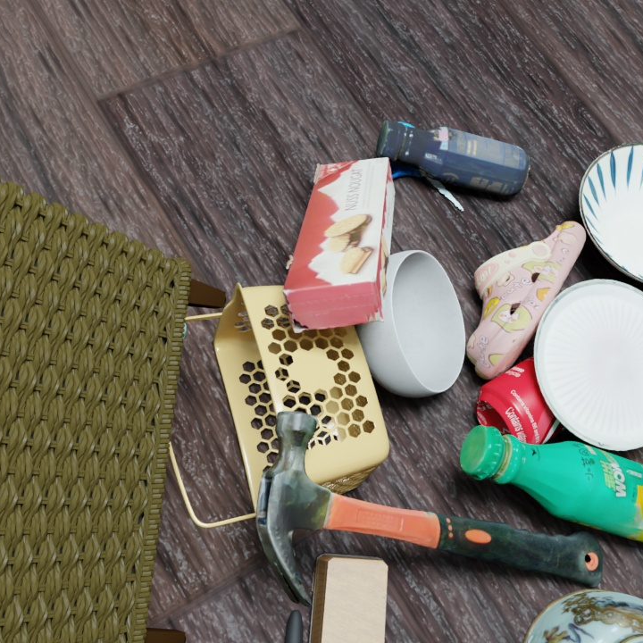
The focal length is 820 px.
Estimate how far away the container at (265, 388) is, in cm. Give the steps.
Opposite edges: (267, 286), (339, 493)
Actual size across the line of sight: about 18.6 cm
Apparent size = sqrt((339 - 267)^2 + (493 - 286)^2) = 219 px
Depth = focal length * actual size / apparent size = 820 * 18.6 / 219 = 69.6 cm
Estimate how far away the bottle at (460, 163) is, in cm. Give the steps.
Opposite edges: (378, 136), (527, 176)
Actual size across the line of sight: about 16.3 cm
Apparent size = sqrt((527 - 378)^2 + (176 - 136)^2) = 154 px
Depth = focal length * actual size / apparent size = 820 * 16.3 / 154 = 86.8 cm
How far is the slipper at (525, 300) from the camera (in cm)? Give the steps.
Opposite edges: (575, 221), (482, 378)
Actual size across the line of sight: about 17.9 cm
Apparent size = sqrt((575 - 482)^2 + (378 - 221)^2) = 182 px
Depth = focal length * actual size / apparent size = 820 * 17.9 / 182 = 80.6 cm
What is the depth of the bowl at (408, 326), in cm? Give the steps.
Opposite edges: (411, 249), (411, 398)
Actual size across the line of sight: about 13.7 cm
Apparent size = 398 - 249 = 149 px
Depth = focal length * actual size / apparent size = 820 * 13.7 / 149 = 75.4 cm
